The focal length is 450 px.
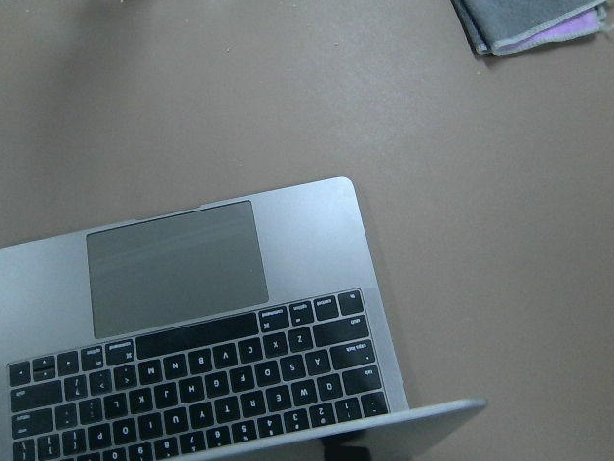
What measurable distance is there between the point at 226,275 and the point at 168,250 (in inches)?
2.04

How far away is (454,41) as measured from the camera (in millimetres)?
404

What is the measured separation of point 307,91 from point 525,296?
0.813ft

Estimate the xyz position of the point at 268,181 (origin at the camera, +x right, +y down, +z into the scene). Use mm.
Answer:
(-32, -41, 379)

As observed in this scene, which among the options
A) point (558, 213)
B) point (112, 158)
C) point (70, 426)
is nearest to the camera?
point (70, 426)

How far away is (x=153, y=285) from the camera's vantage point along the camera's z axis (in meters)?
0.353

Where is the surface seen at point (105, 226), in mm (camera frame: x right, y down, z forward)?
(-164, -3, 367)

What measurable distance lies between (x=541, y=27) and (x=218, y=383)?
401 millimetres

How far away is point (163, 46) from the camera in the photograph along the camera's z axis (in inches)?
16.40

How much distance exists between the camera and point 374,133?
386mm

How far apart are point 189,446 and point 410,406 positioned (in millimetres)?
162

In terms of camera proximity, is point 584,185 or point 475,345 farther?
point 584,185

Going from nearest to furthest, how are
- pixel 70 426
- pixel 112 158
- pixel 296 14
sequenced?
pixel 70 426
pixel 112 158
pixel 296 14

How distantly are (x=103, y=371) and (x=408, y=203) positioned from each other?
270mm

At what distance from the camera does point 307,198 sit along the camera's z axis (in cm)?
36.5

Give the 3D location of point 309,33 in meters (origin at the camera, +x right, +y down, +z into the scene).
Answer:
(0.002, -0.181, 0.413)

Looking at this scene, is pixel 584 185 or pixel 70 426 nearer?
pixel 70 426

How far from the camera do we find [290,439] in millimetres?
190

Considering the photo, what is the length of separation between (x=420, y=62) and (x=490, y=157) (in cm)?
10.6

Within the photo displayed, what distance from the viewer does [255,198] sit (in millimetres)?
367

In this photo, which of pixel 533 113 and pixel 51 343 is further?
pixel 533 113

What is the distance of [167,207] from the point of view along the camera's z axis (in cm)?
37.7

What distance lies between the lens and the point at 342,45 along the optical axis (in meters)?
0.409
